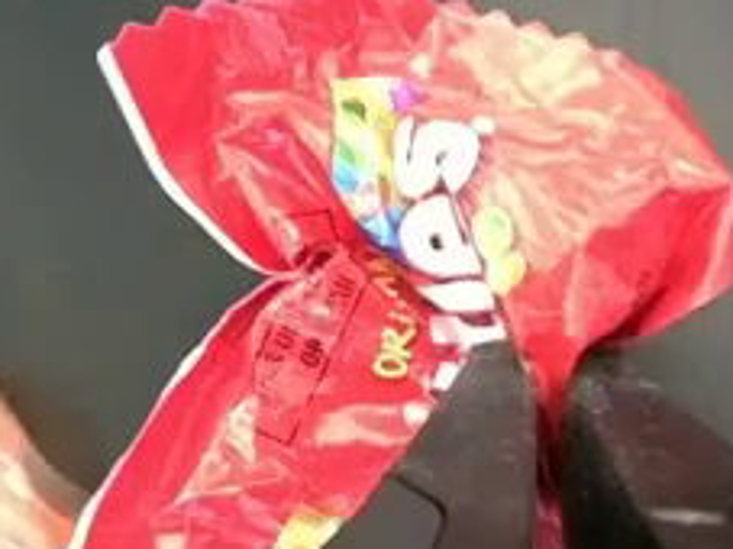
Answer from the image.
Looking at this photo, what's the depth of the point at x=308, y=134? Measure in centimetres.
10.4 centimetres.

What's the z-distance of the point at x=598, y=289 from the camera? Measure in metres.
0.096 metres.

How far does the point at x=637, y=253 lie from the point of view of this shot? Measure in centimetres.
9.6 centimetres.

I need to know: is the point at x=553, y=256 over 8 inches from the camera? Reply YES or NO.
NO.

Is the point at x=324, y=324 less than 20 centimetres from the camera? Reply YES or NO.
YES.

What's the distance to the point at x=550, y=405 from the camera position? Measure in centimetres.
9.1 centimetres.

